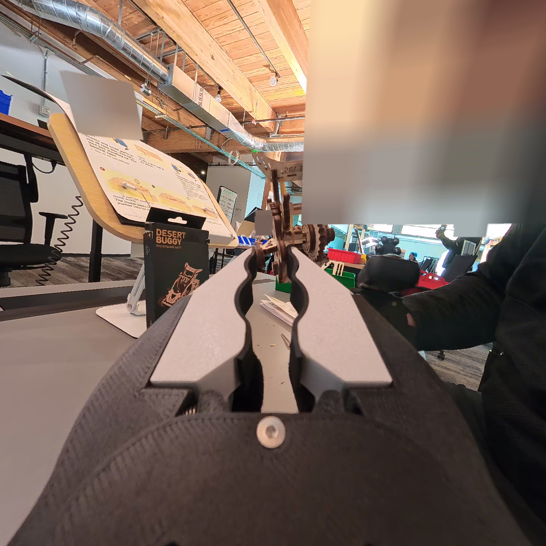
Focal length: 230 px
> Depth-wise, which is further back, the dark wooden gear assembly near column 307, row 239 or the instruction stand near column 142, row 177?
The instruction stand
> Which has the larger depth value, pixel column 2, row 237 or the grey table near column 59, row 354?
Pixel column 2, row 237
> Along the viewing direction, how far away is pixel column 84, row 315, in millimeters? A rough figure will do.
403 mm
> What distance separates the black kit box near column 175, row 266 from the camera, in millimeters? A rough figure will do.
337 mm
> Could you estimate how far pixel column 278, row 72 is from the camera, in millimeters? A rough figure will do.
3599 mm
